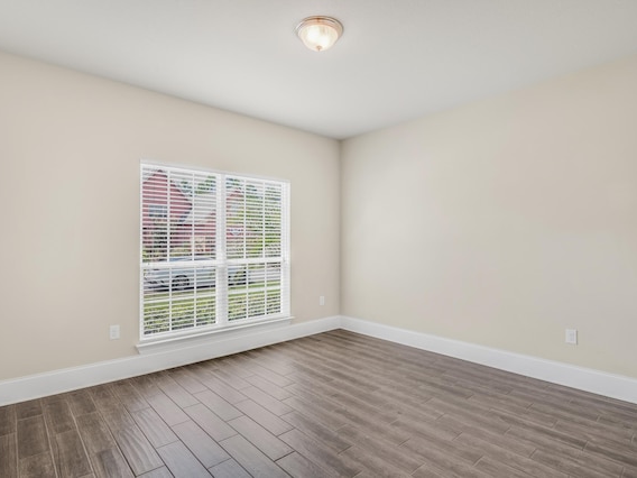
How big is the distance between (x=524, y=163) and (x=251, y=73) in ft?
8.86

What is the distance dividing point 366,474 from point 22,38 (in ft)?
12.3

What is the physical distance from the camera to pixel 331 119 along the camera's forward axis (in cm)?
432

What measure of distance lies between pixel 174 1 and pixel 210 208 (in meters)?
2.10

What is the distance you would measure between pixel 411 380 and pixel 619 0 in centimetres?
314

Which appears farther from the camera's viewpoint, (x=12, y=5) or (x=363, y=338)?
(x=363, y=338)

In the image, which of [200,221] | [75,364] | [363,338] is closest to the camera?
[75,364]

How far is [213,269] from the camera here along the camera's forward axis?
13.0ft

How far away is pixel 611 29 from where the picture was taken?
7.93ft

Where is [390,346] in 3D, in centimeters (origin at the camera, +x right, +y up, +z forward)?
(89, -131, 428)

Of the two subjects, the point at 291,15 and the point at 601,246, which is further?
the point at 601,246

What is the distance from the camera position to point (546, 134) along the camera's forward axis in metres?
3.19

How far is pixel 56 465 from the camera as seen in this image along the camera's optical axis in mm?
2053

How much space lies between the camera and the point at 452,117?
12.8 ft

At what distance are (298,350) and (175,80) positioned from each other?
3109 mm

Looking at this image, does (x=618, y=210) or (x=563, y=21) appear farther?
(x=618, y=210)

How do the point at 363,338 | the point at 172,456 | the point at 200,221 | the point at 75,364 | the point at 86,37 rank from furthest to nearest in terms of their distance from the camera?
the point at 363,338, the point at 200,221, the point at 75,364, the point at 86,37, the point at 172,456

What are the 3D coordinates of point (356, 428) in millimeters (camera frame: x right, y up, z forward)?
(260, -1292, 2392)

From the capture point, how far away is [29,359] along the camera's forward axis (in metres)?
2.90

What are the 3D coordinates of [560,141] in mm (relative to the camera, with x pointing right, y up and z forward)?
(2188, 877, 3112)

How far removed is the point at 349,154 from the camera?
516cm

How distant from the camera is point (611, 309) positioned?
2836 millimetres

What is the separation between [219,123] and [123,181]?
1226 millimetres
